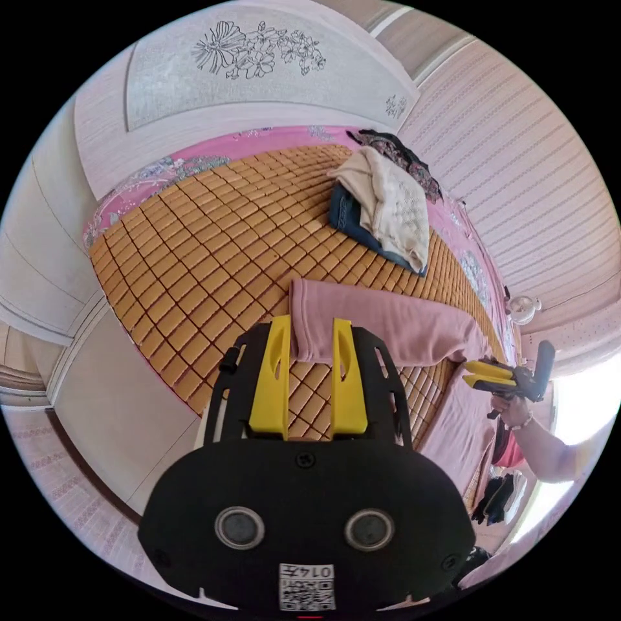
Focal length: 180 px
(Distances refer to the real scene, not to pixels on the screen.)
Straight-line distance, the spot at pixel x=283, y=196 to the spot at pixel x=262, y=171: 0.086 metres.
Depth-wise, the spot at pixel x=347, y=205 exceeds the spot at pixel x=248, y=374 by 0.212 metres.
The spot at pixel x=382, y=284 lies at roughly 0.348 metres from the camera.
